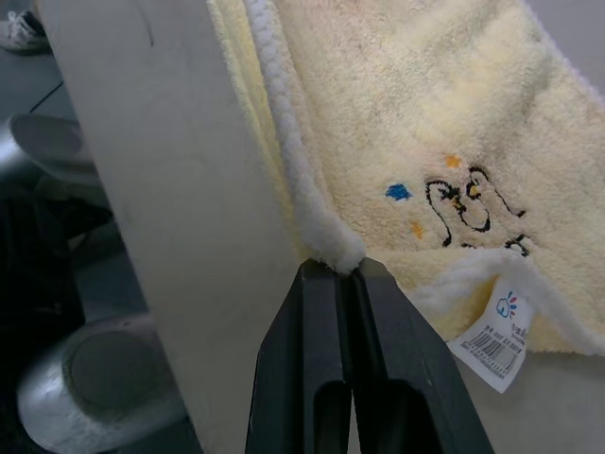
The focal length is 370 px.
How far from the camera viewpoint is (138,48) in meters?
0.214

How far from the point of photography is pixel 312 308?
0.070m

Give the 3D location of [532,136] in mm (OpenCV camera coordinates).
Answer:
(102, -39, 161)

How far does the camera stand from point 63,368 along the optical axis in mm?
271

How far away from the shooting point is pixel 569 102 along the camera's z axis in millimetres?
170

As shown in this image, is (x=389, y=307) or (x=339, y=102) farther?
(x=339, y=102)

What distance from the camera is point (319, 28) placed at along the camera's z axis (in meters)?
0.146

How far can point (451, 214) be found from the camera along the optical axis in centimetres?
13.6

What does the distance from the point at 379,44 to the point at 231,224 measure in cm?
9.9

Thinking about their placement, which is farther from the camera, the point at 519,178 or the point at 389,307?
the point at 519,178

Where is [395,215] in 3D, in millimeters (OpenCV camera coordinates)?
(32, -4, 125)

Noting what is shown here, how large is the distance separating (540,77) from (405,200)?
103mm

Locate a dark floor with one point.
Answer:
(39, 284)

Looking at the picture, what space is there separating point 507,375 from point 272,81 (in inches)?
4.82

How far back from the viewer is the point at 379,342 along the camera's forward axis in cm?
6.4

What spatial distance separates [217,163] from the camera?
184 mm

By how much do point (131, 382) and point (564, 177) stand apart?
1.004 feet

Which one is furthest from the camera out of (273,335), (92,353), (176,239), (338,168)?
(92,353)
